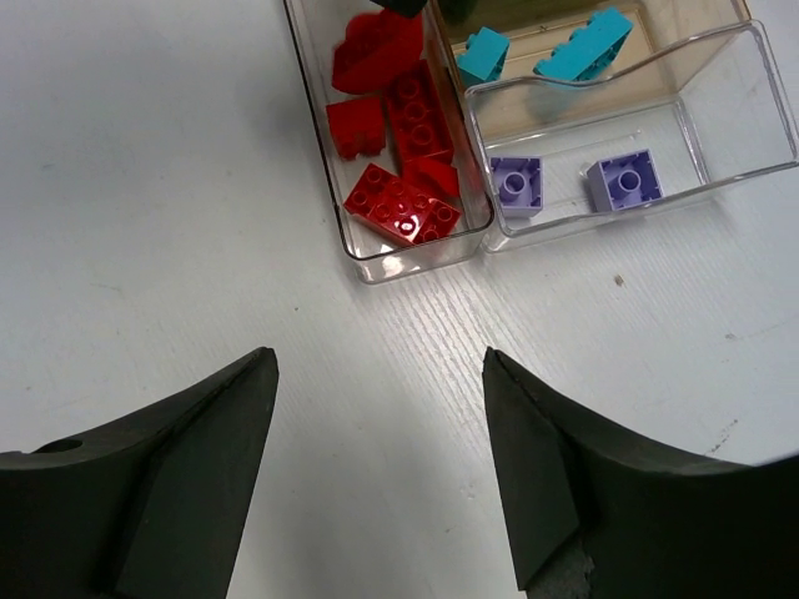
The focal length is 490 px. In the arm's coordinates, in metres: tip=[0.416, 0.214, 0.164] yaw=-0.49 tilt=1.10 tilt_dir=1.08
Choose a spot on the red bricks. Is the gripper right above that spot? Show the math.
Red bricks: at (406, 206)
Going straight down, the gripper lands at: (389, 386)
Error right in the picture ~ 0.008 m
Error up in the picture ~ 0.103 m
Picture right, in the arm's axes = (cos(yaw), sin(yaw)) = (cos(-0.49), sin(-0.49)) = (0.882, -0.471)
Picture up, in the arm's axes = (-sin(yaw), cos(yaw)) = (0.471, 0.882)
Move = error right * picture right + error up * picture up = 0.008 * (0.882, -0.471) + 0.103 * (0.471, 0.882) = (0.056, 0.087) m
Goal = tip + move = (0.416, 0.214) + (0.056, 0.087) = (0.472, 0.301) m
Length of the move = sqrt(0.056**2 + 0.087**2) = 0.103 m
Lined up (within 0.02 m)? 0.103 >= 0.02, so no
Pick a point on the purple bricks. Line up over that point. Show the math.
Purple bricks: at (624, 181)
Going straight down, the gripper lands at: (389, 386)
Error right in the picture ~ 0.141 m
Error up in the picture ~ 0.123 m
Picture right, in the arm's axes = (cos(yaw), sin(yaw)) = (cos(-0.49), sin(-0.49)) = (0.882, -0.471)
Picture up, in the arm's axes = (-sin(yaw), cos(yaw)) = (0.471, 0.882)
Move = error right * picture right + error up * picture up = 0.141 * (0.882, -0.471) + 0.123 * (0.471, 0.882) = (0.182, 0.042) m
Goal = tip + move = (0.416, 0.214) + (0.182, 0.042) = (0.598, 0.256) m
Length of the move = sqrt(0.182**2 + 0.042**2) = 0.187 m
Lined up to begin with (within 0.02 m)? 0.187 >= 0.02, so no
